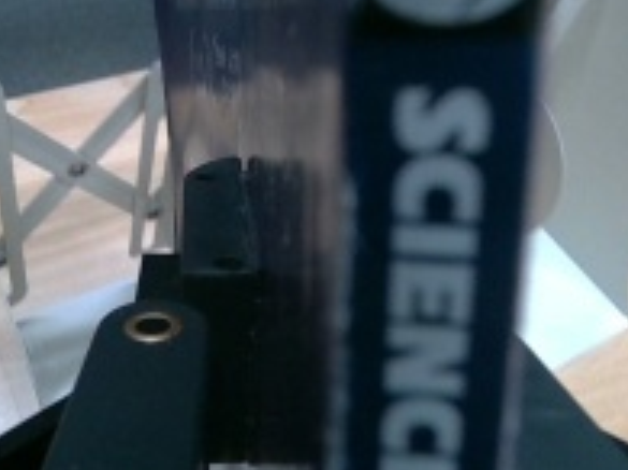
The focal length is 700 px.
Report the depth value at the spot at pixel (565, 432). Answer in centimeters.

6.7 cm

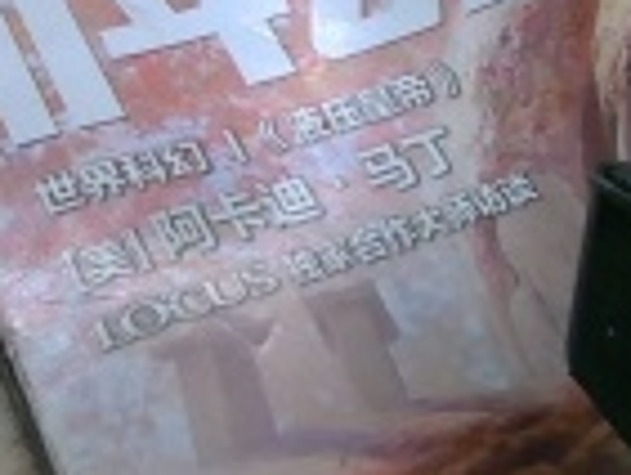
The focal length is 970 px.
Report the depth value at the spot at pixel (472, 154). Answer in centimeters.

12.4 cm

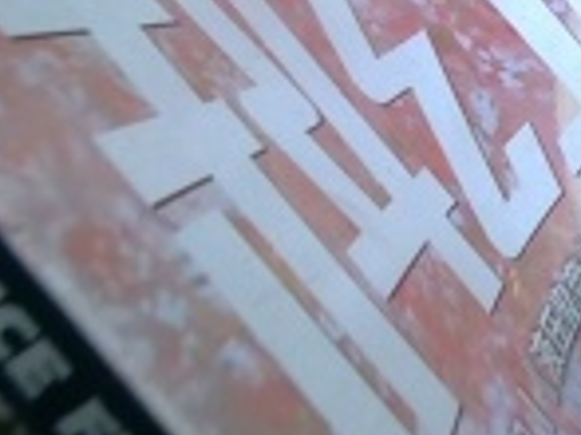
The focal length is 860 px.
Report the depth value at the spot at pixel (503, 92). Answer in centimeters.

10.5 cm

